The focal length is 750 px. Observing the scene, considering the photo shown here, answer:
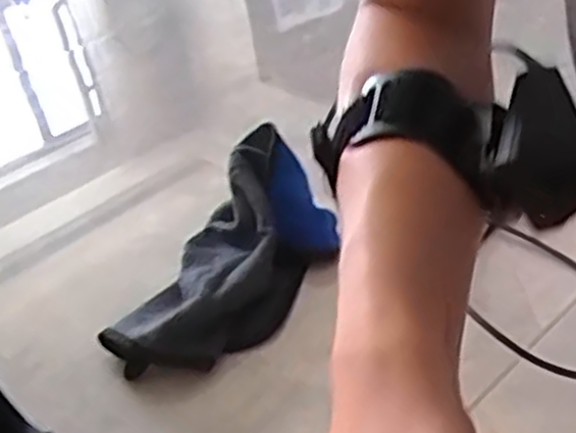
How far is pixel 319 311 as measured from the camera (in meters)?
0.573

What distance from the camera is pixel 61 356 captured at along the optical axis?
1.877 feet

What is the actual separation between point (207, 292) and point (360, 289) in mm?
349

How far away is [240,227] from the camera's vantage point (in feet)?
2.002

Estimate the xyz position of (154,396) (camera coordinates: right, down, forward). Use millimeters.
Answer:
(-93, 126, 531)

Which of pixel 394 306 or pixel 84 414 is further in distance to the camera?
pixel 84 414

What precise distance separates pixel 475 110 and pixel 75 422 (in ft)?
1.187

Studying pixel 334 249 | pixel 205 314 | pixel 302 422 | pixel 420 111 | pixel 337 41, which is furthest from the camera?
pixel 337 41

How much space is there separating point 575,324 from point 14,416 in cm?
37.2

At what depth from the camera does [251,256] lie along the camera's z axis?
576 mm

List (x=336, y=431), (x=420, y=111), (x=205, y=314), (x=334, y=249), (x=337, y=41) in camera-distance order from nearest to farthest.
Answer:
1. (x=336, y=431)
2. (x=420, y=111)
3. (x=205, y=314)
4. (x=334, y=249)
5. (x=337, y=41)

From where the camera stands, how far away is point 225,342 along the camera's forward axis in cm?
55.3

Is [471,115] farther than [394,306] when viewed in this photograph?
Yes

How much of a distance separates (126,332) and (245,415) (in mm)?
107

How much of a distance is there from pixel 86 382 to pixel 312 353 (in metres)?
0.164

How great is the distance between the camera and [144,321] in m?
0.557

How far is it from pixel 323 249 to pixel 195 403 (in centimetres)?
16.8

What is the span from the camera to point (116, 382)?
54.4 cm

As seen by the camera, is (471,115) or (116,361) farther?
(116,361)

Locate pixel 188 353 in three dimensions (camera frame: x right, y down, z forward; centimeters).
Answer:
(-7.0, 9.7, 53.4)

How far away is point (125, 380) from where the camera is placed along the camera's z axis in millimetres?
540

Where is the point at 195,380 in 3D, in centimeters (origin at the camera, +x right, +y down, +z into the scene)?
(-6.6, 11.6, 53.8)

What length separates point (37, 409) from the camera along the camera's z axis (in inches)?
20.71
